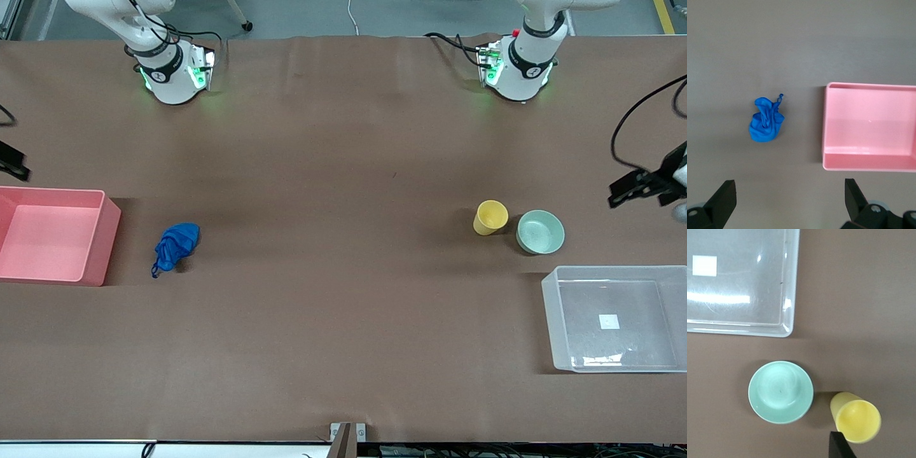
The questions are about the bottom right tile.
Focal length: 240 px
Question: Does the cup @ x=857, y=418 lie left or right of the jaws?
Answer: right

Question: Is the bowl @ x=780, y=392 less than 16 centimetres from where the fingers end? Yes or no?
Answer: no

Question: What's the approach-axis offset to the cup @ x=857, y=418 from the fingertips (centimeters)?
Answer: 28.8 centimetres

